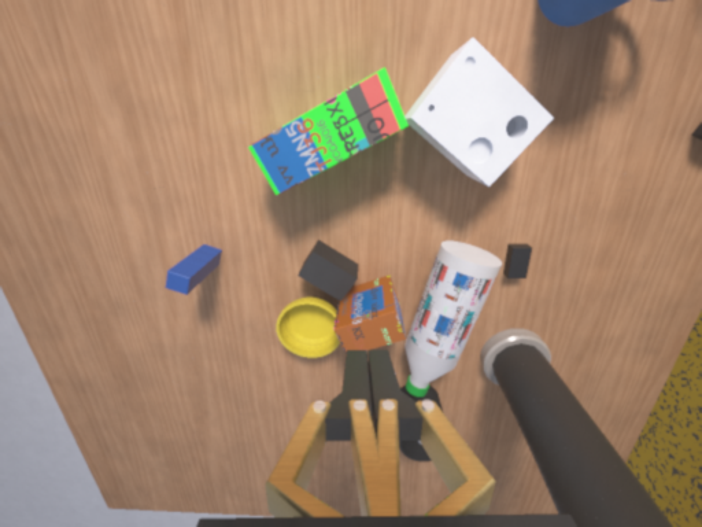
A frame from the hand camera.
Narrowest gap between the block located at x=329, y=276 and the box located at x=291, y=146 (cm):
8
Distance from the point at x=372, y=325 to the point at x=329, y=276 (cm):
8
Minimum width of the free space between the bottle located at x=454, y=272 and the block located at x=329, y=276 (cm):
8
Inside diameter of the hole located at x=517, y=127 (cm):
2
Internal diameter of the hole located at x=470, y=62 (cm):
1
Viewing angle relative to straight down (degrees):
23
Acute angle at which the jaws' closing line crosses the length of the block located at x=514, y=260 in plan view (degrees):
88
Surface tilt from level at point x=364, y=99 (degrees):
0
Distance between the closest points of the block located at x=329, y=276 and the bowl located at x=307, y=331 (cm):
2
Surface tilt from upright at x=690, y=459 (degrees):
0
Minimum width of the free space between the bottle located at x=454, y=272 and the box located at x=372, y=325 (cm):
2
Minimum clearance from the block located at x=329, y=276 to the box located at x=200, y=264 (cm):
11
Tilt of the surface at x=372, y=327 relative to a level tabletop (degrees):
1
